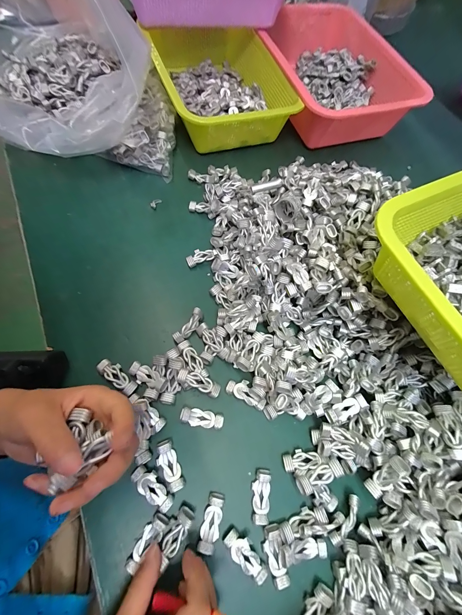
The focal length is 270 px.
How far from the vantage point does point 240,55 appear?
48.3 centimetres

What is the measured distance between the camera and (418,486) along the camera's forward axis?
9.35 inches

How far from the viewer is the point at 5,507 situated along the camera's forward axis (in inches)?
10.37

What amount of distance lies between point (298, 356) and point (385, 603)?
0.203 metres

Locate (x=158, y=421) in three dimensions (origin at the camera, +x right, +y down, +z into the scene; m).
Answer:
(-0.070, 0.111, 0.261)

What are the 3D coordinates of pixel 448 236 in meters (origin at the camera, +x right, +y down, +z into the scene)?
(0.203, -0.066, 0.251)

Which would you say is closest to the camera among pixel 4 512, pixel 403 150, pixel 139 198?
pixel 4 512

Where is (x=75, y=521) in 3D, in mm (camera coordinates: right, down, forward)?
(-178, 246, 309)

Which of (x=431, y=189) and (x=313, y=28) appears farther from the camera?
(x=313, y=28)

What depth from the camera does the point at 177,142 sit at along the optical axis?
0.428 metres

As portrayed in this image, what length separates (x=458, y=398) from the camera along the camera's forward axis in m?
0.253

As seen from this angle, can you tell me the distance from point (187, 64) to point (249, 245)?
1.397ft

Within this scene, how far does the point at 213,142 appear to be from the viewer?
0.406 m

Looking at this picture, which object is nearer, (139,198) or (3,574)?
(3,574)

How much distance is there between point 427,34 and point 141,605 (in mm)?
1363

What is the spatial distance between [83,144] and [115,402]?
0.291m

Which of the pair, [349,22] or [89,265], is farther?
[349,22]

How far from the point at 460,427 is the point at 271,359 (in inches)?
6.87

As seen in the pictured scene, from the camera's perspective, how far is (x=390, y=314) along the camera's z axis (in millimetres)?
266

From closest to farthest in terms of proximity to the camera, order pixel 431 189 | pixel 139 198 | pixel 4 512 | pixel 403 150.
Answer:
pixel 431 189, pixel 4 512, pixel 139 198, pixel 403 150

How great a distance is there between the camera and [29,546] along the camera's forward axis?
0.260 meters

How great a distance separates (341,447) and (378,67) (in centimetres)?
63.5

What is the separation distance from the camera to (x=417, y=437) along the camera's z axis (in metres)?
0.249
